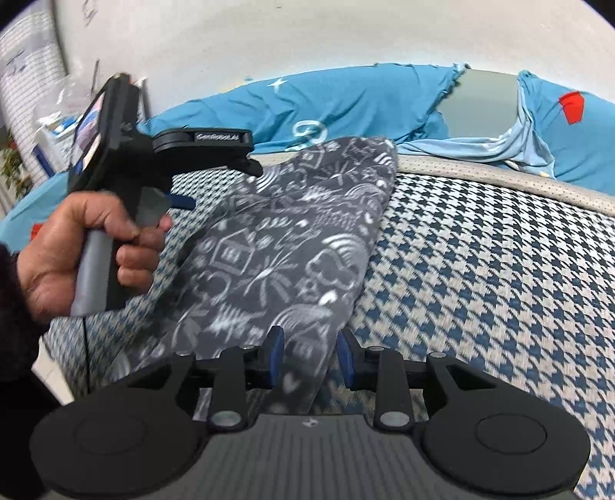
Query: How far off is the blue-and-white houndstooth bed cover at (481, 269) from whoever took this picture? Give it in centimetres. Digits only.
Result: 24.6
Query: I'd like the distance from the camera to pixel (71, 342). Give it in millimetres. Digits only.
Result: 288
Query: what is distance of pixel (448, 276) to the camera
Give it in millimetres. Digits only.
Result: 252
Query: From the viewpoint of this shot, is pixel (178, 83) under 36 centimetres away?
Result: no
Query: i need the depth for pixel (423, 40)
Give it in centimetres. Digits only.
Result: 36.4
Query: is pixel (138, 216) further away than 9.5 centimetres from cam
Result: yes
